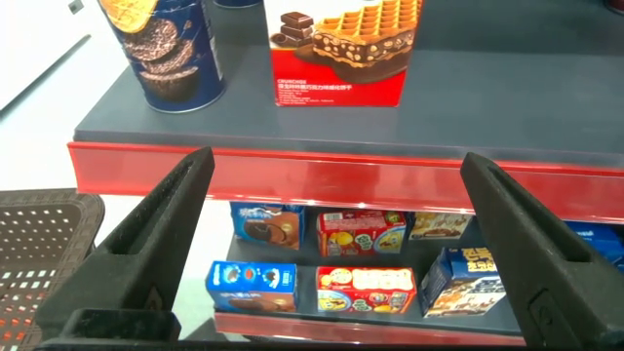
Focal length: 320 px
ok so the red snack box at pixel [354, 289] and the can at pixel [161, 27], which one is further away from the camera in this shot red snack box
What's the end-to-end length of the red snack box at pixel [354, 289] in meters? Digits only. 0.147
